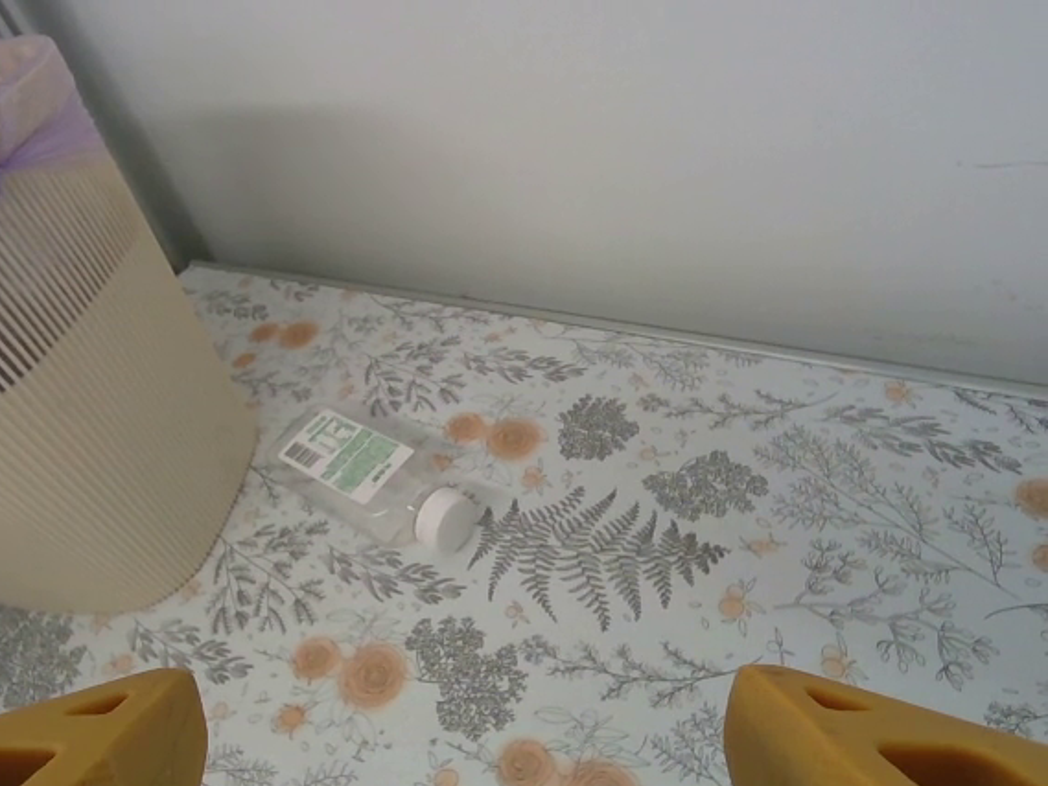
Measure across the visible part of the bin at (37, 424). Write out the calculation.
Actual size ≈ 35.3 cm
Edge pixels: (62, 59), (62, 610)
Size in the image = 610 − 59 = 551 px
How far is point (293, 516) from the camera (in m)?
0.534
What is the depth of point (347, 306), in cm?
69.6
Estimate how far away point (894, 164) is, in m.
0.443
